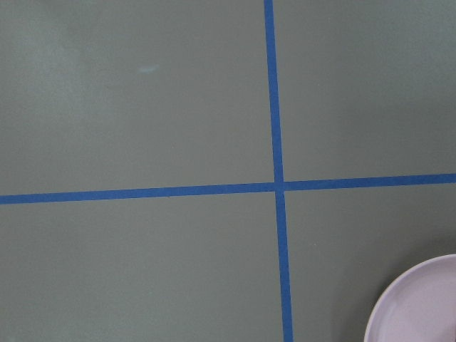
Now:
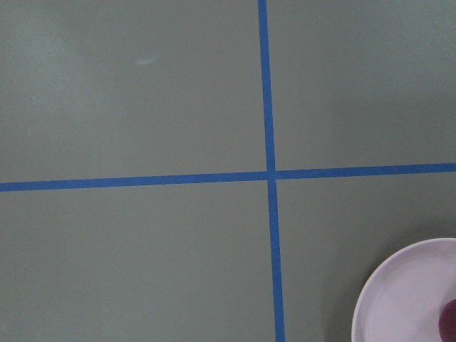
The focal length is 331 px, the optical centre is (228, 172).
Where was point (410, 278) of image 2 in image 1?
[425, 294]
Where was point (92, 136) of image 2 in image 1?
[96, 147]
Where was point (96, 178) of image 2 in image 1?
[100, 190]
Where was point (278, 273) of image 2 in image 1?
[287, 287]
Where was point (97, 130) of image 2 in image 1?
[101, 141]
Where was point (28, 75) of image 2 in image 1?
[30, 86]
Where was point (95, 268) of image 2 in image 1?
[101, 282]
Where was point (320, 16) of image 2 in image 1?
[330, 18]
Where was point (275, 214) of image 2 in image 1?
[283, 226]
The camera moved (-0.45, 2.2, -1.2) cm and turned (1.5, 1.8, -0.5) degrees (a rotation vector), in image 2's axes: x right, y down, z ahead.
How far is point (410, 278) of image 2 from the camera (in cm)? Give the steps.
Match in image 1: (425, 294)
Lens distortion: small
With the camera's turn undone = (425, 294) rotated by (-1.5, -1.8, 0.5) degrees = (412, 303)
Parallax in y = 303 - 278 = 25 px
Pixels from centre = 303 - 172 = 131 px
Depth = (focal length * move down - pixels from centre * move ahead) / parallax = (331 * 2.2 - 131 * (-1.2)) / 25 = (728.2 - (-157.2)) / 25 = 885.4 / 25 = 35.4 cm
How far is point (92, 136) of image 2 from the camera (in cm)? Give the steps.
Match in image 1: (96, 147)
Lens distortion: small
With the camera's turn undone = (96, 147) rotated by (-1.5, -1.8, 0.5) degrees = (84, 154)
Parallax in y = 154 - 136 = 18 px
Pixels from centre = 154 - 172 = -18 px
Depth = (focal length * move down - pixels from centre * move ahead) / parallax = (331 * 2.2 - (-18) * (-1.2)) / 18 = (728.2 - 21.6) / 18 = 706.6 / 18 = 39.3 cm
